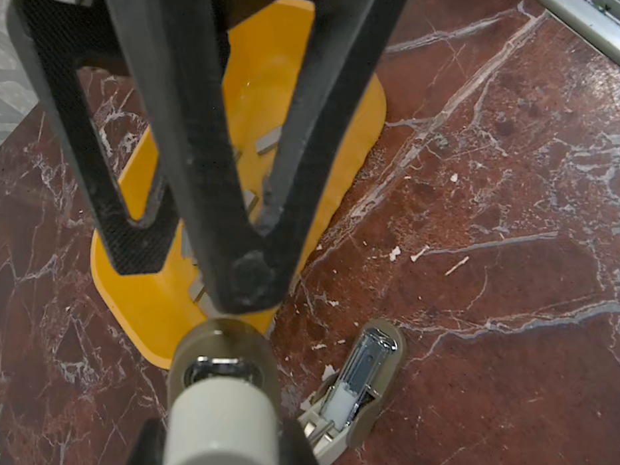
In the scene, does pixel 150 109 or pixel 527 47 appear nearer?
pixel 150 109

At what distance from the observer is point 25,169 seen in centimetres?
56.4

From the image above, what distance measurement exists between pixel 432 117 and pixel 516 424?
16.9 cm

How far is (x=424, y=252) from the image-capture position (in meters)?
0.289

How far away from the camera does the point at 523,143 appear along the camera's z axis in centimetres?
27.9

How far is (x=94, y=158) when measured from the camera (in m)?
0.115

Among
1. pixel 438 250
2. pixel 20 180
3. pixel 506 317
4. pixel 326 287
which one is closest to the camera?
pixel 506 317

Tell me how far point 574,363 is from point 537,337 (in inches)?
0.66

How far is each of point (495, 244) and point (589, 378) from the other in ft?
0.230

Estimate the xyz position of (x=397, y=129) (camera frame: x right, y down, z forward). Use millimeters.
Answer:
(56, -67, 317)

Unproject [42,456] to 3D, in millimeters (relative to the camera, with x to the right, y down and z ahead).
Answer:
(-254, 198, 403)

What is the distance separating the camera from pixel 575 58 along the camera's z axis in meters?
0.277

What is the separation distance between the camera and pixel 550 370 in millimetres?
249

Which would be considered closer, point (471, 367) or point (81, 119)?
point (81, 119)

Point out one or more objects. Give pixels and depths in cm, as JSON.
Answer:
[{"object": "cream block", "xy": [220, 454], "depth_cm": 7.6}]

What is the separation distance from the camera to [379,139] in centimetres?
32.1

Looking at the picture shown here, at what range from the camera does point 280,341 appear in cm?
31.9

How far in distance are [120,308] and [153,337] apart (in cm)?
3.4
